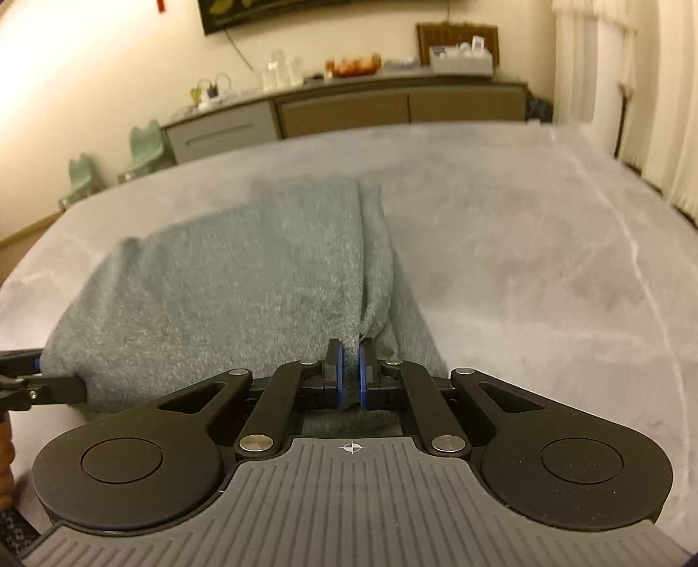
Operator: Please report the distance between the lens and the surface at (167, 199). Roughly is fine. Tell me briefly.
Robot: Estimated at 48 centimeters.
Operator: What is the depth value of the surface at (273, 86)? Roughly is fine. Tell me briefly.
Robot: Estimated at 141 centimeters.
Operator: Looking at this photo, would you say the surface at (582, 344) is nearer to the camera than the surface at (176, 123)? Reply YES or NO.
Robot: YES
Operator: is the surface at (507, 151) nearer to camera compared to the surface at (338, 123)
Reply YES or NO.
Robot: YES
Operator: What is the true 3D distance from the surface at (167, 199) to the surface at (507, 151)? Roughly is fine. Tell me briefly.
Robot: Roughly 56 centimeters in a straight line.
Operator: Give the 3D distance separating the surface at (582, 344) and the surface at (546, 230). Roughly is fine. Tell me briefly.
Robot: Roughly 14 centimeters.
